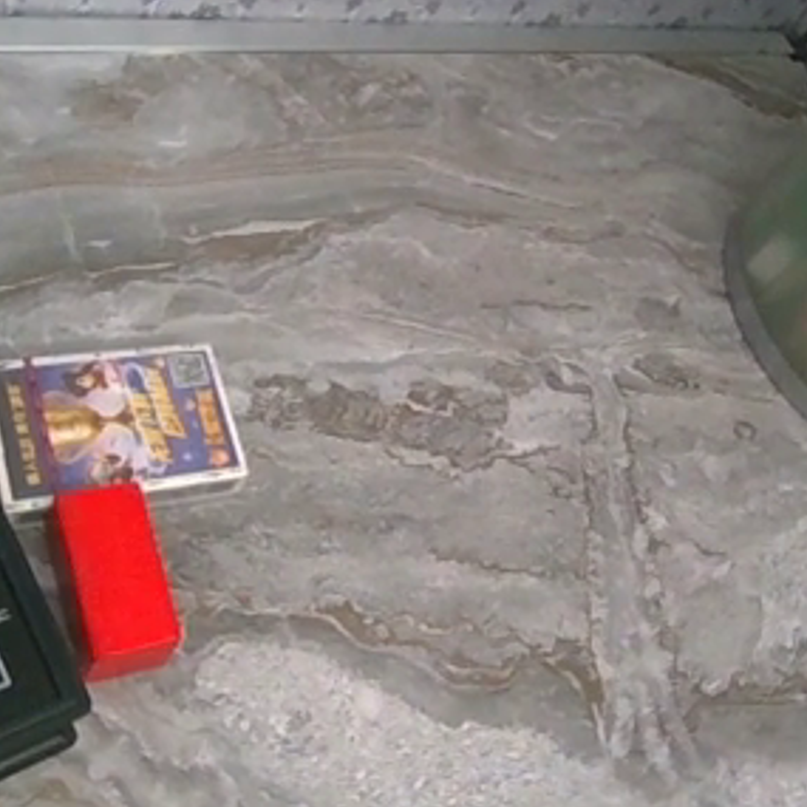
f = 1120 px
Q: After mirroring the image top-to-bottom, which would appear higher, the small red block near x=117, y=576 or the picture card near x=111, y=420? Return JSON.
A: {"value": "the small red block"}
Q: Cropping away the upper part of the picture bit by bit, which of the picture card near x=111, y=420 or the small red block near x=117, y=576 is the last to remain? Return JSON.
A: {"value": "the small red block"}
